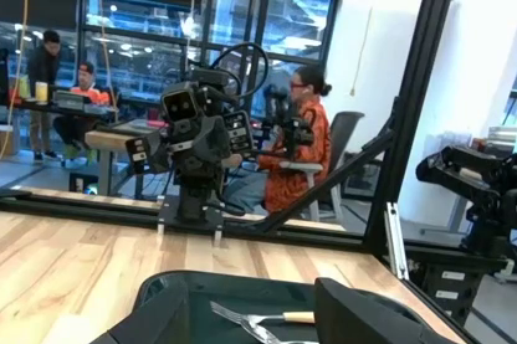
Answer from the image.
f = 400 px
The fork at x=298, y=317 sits 50 cm from the camera.
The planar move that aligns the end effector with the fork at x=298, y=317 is 10 cm to the right and 22 cm down.
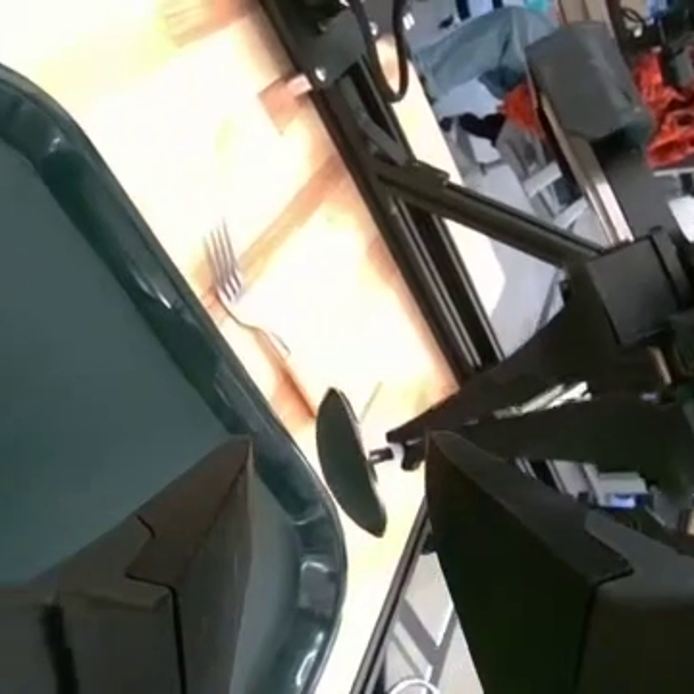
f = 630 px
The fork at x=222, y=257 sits 36 cm from the camera.
